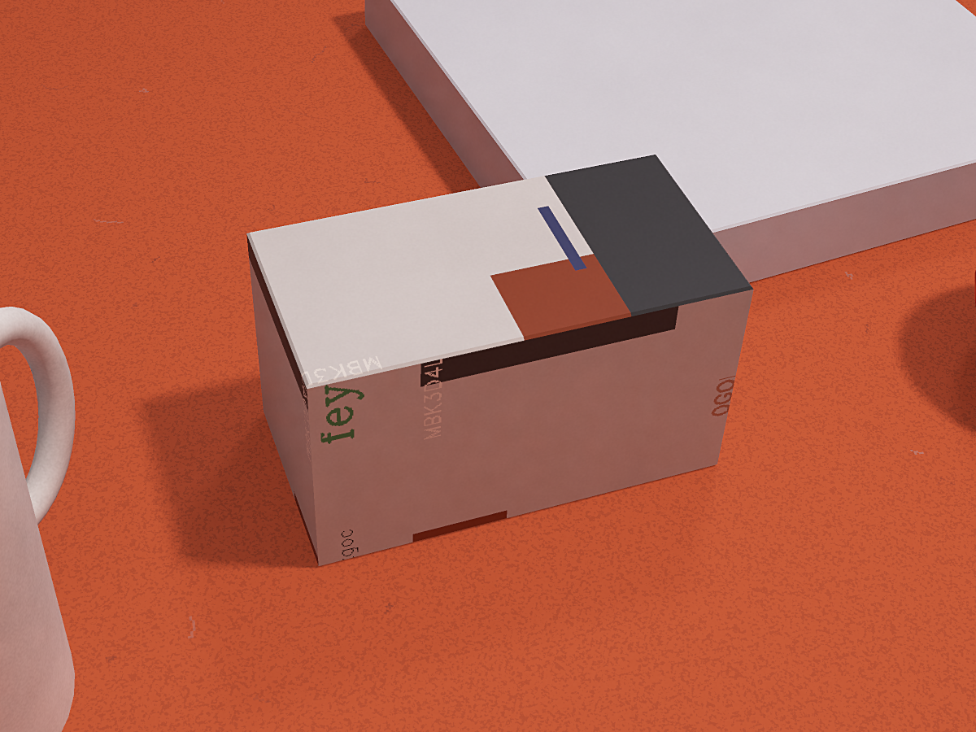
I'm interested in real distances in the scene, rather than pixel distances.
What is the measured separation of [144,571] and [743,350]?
0.711 feet

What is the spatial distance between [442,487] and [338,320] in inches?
2.47

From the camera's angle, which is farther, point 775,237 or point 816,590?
point 775,237

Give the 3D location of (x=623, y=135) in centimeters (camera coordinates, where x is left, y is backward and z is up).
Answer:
(-5.0, -56.9, 8.6)

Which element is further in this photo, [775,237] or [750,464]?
[775,237]

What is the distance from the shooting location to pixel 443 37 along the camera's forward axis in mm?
613

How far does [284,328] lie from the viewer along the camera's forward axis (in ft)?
1.379

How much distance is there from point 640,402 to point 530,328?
5.2 centimetres

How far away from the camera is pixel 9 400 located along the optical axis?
0.502 metres

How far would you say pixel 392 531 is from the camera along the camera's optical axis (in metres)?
0.457

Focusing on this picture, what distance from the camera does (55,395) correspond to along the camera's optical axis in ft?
1.384

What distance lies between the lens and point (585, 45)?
61.2cm

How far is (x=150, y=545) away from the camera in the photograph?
0.461m

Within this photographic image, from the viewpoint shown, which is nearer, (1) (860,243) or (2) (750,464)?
(2) (750,464)

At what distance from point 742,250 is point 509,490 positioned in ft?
0.459

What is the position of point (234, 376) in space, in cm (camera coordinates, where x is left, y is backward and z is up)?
(8.5, -51.4, -0.4)

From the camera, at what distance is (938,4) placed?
0.645 m

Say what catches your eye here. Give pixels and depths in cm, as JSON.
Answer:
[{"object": "box", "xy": [493, 351], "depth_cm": 41.9}]
